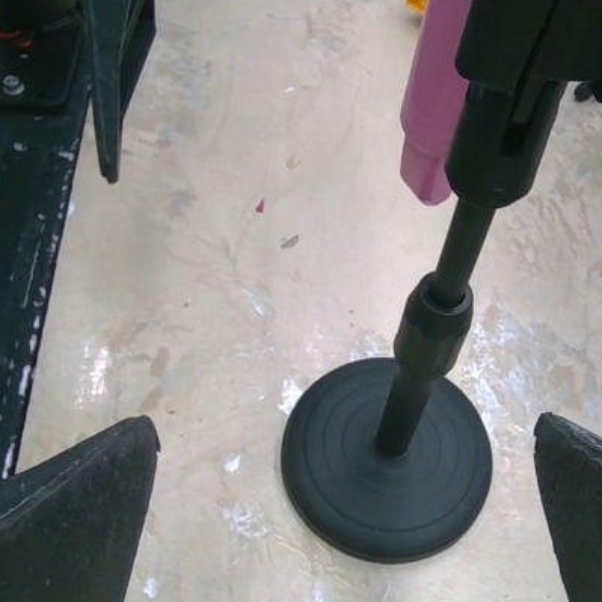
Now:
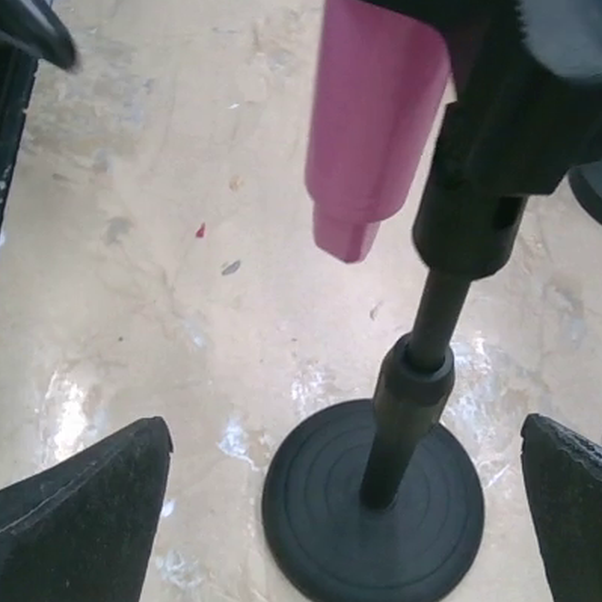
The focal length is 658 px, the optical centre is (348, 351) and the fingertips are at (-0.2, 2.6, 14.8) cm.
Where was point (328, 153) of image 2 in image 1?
[424, 88]
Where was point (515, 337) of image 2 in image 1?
[561, 316]
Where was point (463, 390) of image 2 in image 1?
[512, 363]
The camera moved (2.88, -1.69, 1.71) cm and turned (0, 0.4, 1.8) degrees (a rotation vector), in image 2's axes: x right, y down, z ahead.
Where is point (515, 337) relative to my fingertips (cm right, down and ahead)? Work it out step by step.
Match in image 1: (561, 316)
Lens distortion: small
Without the rotation = (561, 316) rotated by (0, -0.4, -1.8) degrees = (555, 309)
Disparity in x = 555 − 515 = 40 px
Pixels from centre = 555 − 348 = 207 px
Depth = (focal length × move right − pixels from centre × move ahead) ÷ disparity = (658 × 2.88 − 207 × 1.71) ÷ 40 = (1895.04 − 353.97) ÷ 40 = 1541.07 ÷ 40 = 38.5 cm
Right of the camera = (x − centre x) × depth ÷ focal length = (515 − 348) × 38.5 ÷ 658 = 9.8 cm
Down from the camera = (y − centre y) × depth ÷ focal length = (337 − 351) × 38.5 ÷ 658 = -0.8 cm
From the fingertips = (right, down, depth) − fingertips = (9.8, -0.8, 38.5) − (-0.2, 2.6, 14.8) = (10.0, -3.4, 23.7) cm
Would closing now pinch that exact spot? no
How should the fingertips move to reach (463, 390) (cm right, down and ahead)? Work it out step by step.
Match in image 1: (512, 363)
Lens distortion: small
Without the rotation = (512, 363) rotated by (0, -0.4, -1.8) degrees = (507, 358)
Disparity in x = 507 − 463 = 44 px
Pixels from centre = 507 − 348 = 159 px
Depth = (focal length × move right − pixels from centre × move ahead) ÷ disparity = (658 × 2.88 − 159 × 1.71) ÷ 44 = (1895.04 − 271.89) ÷ 44 = 1623.15 ÷ 44 = 36.9 cm
Right of the camera = (x − centre x) × depth ÷ focal length = (463 − 348) × 36.9 ÷ 658 = 6.4 cm
Down from the camera = (y − centre y) × depth ÷ focal length = (390 − 351) × 36.9 ÷ 658 = 2.2 cm
From the fingertips = (right, down, depth) − fingertips = (6.4, 2.2, 36.9) − (-0.2, 2.6, 14.8) = (6.6, -0.4, 22.1) cm
Would closing now pinch that exact spot? no
